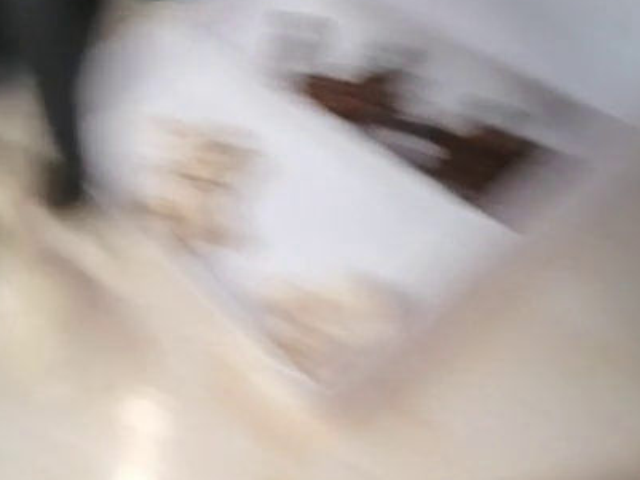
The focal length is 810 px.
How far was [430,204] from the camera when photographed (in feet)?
1.267

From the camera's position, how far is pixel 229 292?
0.383m

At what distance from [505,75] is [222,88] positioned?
6.49 inches

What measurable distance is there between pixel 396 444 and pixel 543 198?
0.134m

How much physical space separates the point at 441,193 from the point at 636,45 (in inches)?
5.67

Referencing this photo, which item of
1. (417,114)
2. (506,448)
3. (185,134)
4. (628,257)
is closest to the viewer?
(506,448)

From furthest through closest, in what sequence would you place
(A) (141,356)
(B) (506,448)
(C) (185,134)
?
(C) (185,134) → (A) (141,356) → (B) (506,448)

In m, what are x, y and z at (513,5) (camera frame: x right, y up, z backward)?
(0.114, 0.136, -0.463)

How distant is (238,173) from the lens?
42.4 centimetres

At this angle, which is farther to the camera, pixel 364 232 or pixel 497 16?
pixel 497 16

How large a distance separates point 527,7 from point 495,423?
257mm

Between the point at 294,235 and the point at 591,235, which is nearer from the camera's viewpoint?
the point at 591,235

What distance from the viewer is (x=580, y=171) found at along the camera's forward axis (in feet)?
1.243

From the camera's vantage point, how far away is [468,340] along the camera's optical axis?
342mm

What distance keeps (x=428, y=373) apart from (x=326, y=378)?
0.043 meters

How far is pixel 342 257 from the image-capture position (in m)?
0.380

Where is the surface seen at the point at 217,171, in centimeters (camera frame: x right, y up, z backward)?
(-5.3, 3.6, -42.3)

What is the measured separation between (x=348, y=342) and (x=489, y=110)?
0.147 meters

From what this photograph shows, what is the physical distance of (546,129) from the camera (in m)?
0.397

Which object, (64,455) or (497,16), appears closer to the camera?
(64,455)

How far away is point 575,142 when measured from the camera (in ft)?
1.277

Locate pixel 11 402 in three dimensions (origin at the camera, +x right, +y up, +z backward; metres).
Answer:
(-0.148, -0.080, -0.373)

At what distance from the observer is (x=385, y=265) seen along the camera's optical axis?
37.2cm
